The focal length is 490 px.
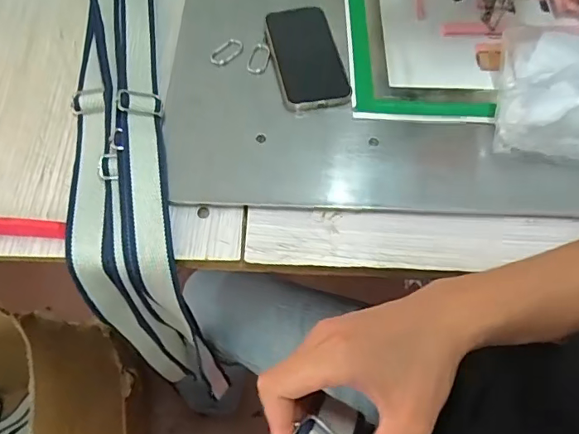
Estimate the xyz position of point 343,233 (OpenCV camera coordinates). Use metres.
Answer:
(0.049, 0.015, 0.458)

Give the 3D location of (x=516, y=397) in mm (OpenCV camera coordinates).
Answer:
(164, 131, 365)

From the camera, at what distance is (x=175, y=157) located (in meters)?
0.481

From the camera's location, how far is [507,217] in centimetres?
46.9

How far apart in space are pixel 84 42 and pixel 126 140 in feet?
0.561

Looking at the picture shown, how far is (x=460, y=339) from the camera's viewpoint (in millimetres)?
318

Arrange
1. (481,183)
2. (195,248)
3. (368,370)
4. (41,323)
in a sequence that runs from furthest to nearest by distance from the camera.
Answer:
1. (41,323)
2. (481,183)
3. (195,248)
4. (368,370)

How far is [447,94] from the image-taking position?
1.752 feet

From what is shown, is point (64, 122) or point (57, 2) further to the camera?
point (57, 2)

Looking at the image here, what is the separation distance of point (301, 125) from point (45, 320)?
1.670 feet

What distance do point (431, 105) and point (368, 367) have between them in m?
0.332

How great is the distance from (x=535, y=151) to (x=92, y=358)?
699 millimetres

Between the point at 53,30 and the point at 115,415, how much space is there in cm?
58.6

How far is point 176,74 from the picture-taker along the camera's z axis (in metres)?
0.515

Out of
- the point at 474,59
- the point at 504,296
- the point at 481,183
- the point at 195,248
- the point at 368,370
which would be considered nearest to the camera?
the point at 368,370

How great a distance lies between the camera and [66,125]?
499mm

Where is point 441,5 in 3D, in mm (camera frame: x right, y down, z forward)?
(164, -229, 542)

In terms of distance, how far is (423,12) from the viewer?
1.850ft

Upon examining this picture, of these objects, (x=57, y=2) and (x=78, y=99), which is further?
(x=57, y=2)

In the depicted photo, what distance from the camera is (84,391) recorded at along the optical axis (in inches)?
29.46

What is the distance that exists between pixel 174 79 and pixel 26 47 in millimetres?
197

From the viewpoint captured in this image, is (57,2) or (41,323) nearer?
(57,2)

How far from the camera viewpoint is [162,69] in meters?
0.516
